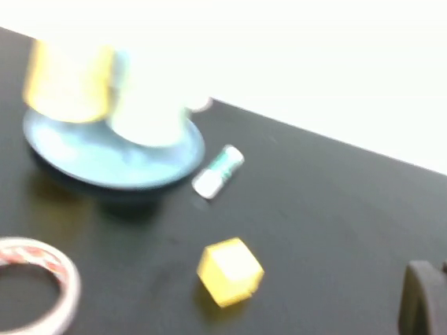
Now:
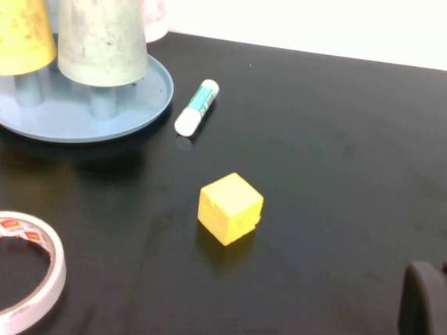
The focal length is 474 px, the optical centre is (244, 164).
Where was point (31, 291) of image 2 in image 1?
[40, 315]
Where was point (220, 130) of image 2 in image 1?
[235, 197]
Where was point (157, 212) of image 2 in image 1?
[164, 263]
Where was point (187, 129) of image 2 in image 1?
[206, 191]
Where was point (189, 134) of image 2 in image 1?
[208, 197]
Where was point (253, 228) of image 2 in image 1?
[249, 296]
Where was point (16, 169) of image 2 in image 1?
[49, 201]
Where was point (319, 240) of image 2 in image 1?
[307, 318]
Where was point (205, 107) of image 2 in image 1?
[228, 175]
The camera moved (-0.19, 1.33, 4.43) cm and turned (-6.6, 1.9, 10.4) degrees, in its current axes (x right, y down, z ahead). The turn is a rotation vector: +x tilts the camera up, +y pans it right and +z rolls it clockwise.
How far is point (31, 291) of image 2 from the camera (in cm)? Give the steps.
In image 1: (40, 315)
Lens distortion: small
With the camera's turn undone = (40, 315) rotated by (6.6, -1.9, -10.4) degrees = (54, 293)
Parallax in x = 54 - 31 = 23 px
Pixels from centre = 54 - 244 = -190 px
Depth = (focal length · move right - pixels from centre · move ahead) / parallax = (474 · (-0.19) - (-190) · 4.43) / 23 = (-90.06 - (-841.7)) / 23 = 751.64 / 23 = 32.7 cm
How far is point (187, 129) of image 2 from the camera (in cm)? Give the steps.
In image 1: (206, 191)
Lens distortion: small
With the camera's turn undone = (206, 191) rotated by (6.6, -1.9, -10.4) degrees = (191, 144)
Parallax in y = 144 - 129 = 15 px
Pixels from centre = 144 - 164 = -20 px
Depth = (focal length · move down - pixels from centre · move ahead) / parallax = (474 · 1.33 - (-20) · 4.43) / 15 = (630.42 - (-88.6)) / 15 = 719.02 / 15 = 47.9 cm
